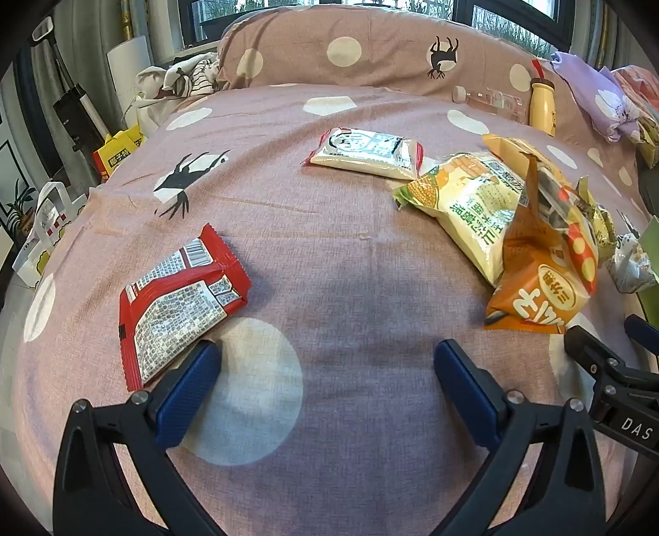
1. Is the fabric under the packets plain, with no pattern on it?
No, it has pale spots and dark animal figures.
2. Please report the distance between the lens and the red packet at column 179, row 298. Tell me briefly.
Depth: 104 millimetres.
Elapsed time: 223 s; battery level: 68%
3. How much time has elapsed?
The elapsed time is 223 s.
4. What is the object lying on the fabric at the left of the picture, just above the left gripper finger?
It is a red packet with a pale printed label.
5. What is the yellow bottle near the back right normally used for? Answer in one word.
Drinking
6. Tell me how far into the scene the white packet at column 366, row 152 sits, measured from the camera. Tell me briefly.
That's 186 millimetres.
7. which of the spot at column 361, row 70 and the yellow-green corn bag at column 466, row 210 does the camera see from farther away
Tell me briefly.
It would be the spot at column 361, row 70.
